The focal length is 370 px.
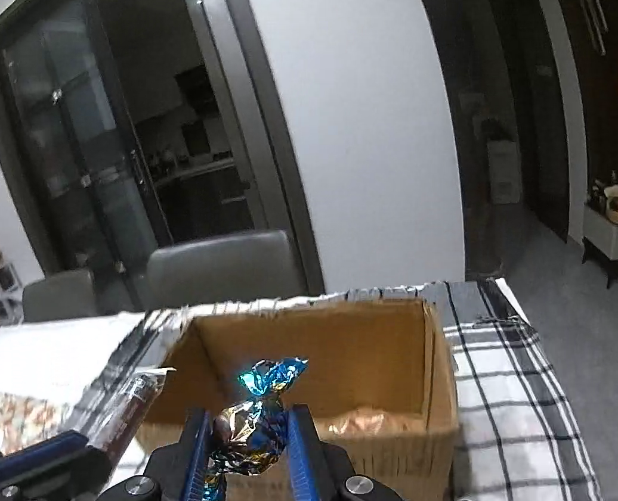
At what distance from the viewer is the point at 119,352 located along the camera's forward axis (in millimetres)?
604

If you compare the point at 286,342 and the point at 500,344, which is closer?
the point at 286,342

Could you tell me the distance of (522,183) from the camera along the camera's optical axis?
298.0cm

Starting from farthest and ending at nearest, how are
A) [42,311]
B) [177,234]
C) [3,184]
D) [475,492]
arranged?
[177,234], [3,184], [42,311], [475,492]

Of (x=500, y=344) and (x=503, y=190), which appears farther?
(x=503, y=190)

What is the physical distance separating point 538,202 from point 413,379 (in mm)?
3079

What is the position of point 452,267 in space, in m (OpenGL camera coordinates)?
(0.584, -0.050, -1.416)

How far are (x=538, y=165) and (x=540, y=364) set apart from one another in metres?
2.878

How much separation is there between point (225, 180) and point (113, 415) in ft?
11.277

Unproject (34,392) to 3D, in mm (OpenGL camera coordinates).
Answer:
(-526, -257, -524)

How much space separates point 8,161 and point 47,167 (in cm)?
26.5

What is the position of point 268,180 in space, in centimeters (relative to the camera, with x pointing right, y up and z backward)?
(-16.7, 30.3, -155.2)

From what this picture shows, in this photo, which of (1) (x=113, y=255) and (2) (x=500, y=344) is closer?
(2) (x=500, y=344)

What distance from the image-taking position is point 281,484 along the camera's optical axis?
0.715 ft

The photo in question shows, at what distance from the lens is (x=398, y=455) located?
18.7 centimetres

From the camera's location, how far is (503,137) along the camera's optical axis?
2.987 meters

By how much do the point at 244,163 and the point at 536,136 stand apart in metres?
2.409

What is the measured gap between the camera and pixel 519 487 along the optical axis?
249mm

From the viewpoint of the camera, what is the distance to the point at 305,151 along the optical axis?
1.326m

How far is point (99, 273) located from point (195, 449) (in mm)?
2076

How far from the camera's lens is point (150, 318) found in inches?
28.35

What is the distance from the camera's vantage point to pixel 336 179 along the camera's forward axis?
135.0cm

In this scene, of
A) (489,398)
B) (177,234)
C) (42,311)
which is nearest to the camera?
(489,398)
